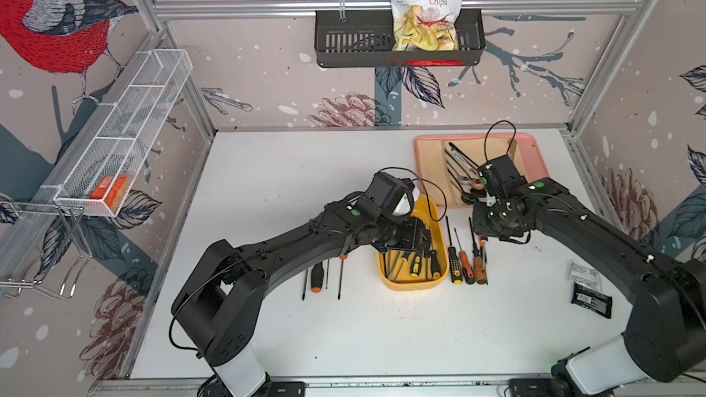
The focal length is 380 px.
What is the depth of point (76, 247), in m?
0.75
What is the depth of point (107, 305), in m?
0.81
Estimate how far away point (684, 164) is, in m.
0.83
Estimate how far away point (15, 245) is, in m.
0.57
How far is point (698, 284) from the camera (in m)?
0.44
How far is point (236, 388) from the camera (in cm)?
59.4
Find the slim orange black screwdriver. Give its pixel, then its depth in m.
(466, 268), 0.909 m
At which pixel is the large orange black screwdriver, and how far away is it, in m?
(343, 256), 0.943 m
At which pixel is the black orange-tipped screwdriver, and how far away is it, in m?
(318, 275), 0.894 m
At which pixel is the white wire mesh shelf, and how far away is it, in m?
(97, 180), 0.715 m
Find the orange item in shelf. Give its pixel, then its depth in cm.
(111, 190), 65.2 cm
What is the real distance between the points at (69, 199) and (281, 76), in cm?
62.4
